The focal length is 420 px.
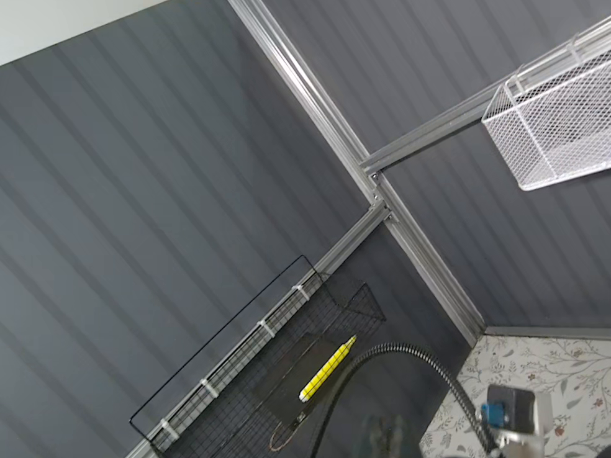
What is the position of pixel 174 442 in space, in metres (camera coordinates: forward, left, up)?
(0.716, 0.188, -0.303)

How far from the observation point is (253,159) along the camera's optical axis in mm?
848

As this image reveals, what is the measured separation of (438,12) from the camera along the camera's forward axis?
1.912 feet

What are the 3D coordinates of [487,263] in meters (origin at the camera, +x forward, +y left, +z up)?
(0.845, -0.392, -0.070)

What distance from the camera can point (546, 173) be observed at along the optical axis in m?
0.463

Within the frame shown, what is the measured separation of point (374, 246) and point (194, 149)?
408 millimetres

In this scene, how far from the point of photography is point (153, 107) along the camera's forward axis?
79.2cm

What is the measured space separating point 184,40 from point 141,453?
2.157ft

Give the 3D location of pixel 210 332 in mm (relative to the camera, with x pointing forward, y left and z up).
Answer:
(774, 150, -163)

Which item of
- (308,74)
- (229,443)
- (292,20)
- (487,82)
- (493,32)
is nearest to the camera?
(493,32)

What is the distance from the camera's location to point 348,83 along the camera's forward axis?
2.725ft

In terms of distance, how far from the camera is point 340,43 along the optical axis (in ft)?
2.543

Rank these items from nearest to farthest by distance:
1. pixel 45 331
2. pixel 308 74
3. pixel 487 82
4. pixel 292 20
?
pixel 487 82
pixel 45 331
pixel 292 20
pixel 308 74

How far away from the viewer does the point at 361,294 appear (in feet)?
2.914

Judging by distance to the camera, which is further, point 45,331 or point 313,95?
point 313,95

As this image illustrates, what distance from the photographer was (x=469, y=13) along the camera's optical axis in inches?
21.59

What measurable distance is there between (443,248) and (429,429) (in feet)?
1.168

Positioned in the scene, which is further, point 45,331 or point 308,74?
point 308,74

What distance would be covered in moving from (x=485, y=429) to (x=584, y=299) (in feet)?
1.798

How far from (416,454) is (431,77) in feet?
2.203

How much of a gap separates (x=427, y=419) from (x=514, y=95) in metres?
0.681

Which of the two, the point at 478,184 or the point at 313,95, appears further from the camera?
the point at 313,95

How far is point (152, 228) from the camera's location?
763mm
